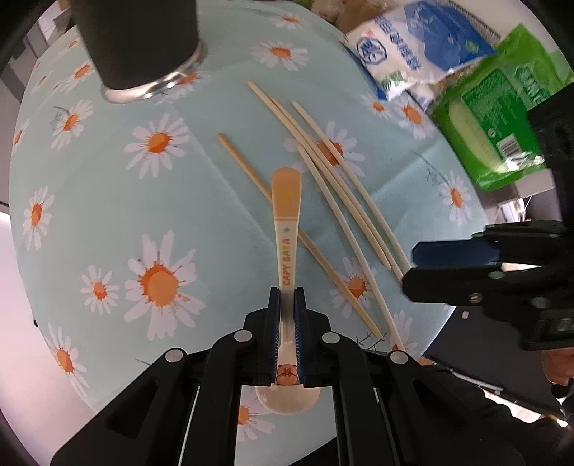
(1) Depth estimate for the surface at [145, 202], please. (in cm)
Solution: I'd estimate 12.7 cm.
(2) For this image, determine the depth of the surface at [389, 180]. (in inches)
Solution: 6.7 in from the camera.
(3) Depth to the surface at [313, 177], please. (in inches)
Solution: 6.1 in or so.
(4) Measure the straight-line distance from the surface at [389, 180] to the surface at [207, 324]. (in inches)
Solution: 7.0 in
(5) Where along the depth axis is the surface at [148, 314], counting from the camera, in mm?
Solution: Around 118 mm.
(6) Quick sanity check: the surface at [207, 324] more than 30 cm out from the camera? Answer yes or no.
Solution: no
